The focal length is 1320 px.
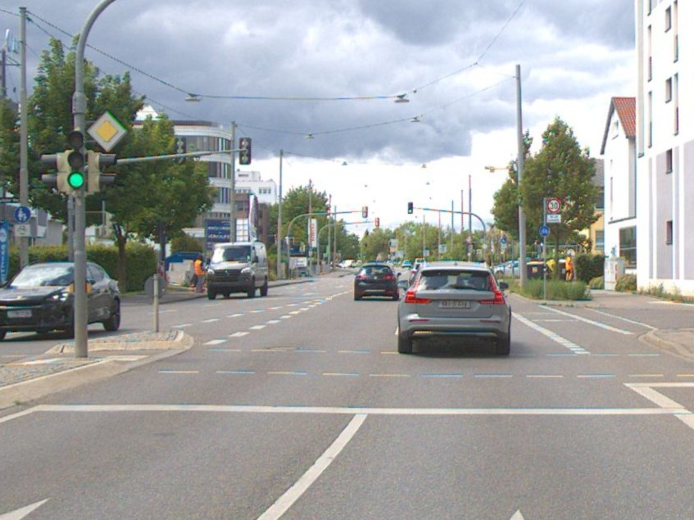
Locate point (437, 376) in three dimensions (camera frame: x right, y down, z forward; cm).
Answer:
(127, 155, 1849)

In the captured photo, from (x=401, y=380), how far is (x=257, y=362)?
10.6 ft

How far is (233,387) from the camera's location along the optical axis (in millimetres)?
16581

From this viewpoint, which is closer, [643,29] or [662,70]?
[662,70]

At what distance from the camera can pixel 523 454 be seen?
1077 cm

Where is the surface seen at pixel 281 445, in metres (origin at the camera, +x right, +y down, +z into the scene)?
(-0.55, 1.49, 11.39)

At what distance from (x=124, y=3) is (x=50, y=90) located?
37979 millimetres

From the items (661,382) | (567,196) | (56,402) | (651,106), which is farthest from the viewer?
(651,106)

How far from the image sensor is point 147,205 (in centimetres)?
6519

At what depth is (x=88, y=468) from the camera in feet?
33.2

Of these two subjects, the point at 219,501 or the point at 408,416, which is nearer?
the point at 219,501

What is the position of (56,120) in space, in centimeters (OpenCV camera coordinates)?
(-1200, -554, 5721)

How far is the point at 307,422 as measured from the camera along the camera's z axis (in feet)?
42.4

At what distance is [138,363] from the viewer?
797 inches

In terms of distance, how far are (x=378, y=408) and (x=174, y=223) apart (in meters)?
58.4

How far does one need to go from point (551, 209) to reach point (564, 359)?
31.1 m

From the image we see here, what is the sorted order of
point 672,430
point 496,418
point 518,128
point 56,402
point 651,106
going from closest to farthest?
point 672,430, point 496,418, point 56,402, point 651,106, point 518,128

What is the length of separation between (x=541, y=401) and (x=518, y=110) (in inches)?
2109

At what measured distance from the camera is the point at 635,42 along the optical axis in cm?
6177

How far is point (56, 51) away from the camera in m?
56.4

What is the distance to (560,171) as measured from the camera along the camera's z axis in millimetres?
55703

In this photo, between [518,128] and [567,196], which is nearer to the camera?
[567,196]

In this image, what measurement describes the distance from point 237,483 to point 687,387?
8.57 meters
